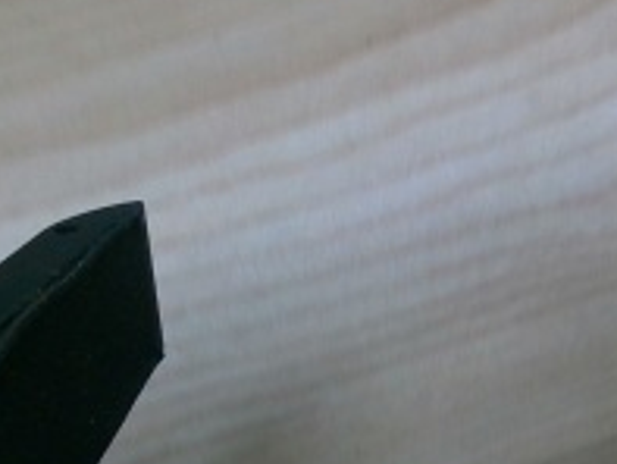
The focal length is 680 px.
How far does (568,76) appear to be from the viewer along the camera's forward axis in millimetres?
137

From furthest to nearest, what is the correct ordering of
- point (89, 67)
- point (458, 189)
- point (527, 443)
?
1. point (89, 67)
2. point (458, 189)
3. point (527, 443)

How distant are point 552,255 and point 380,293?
3.3 cm

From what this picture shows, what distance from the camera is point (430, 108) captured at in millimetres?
139

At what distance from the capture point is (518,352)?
0.378ft

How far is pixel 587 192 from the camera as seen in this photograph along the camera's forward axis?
12.6 cm

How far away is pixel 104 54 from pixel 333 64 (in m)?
0.05

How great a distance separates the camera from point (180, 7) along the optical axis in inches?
6.30

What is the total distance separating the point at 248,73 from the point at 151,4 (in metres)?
0.03

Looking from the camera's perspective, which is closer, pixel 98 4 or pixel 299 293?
pixel 299 293

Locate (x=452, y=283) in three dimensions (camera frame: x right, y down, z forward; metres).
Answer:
(0.027, 0.009, 0.122)

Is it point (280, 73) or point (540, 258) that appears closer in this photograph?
point (540, 258)

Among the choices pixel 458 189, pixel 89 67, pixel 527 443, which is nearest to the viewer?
pixel 527 443

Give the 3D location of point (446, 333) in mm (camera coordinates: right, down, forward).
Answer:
(25, 18, 119)

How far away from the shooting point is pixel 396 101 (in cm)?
14.1

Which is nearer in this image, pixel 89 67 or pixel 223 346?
pixel 223 346

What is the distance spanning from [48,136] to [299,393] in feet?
0.25

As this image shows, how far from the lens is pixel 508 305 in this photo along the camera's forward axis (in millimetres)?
119

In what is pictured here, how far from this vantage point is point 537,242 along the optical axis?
0.12m

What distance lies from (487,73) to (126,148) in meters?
0.08

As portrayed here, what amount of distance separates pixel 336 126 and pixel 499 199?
36 mm

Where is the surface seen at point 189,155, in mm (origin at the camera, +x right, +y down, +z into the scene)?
(-23, -16, 143)

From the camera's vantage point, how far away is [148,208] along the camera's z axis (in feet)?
0.46
